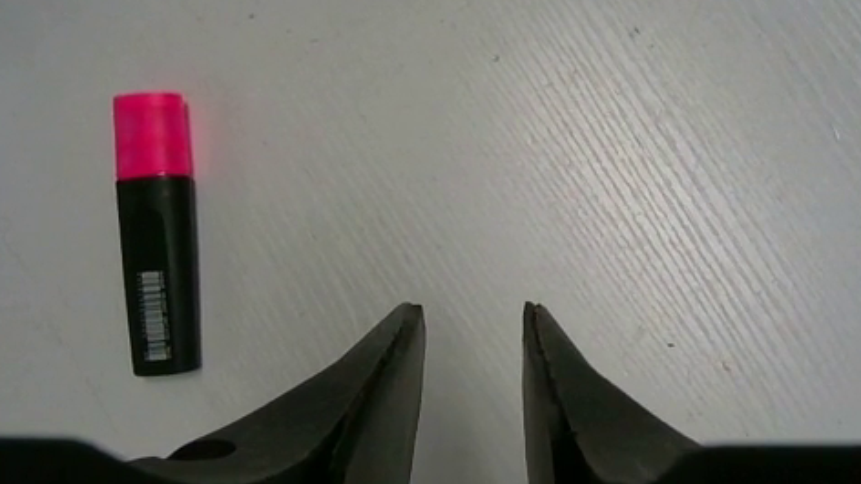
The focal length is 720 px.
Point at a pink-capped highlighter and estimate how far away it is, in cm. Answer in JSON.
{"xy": [150, 121], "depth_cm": 26.3}
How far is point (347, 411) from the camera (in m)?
0.089
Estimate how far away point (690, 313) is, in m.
0.259
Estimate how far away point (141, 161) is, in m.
0.261
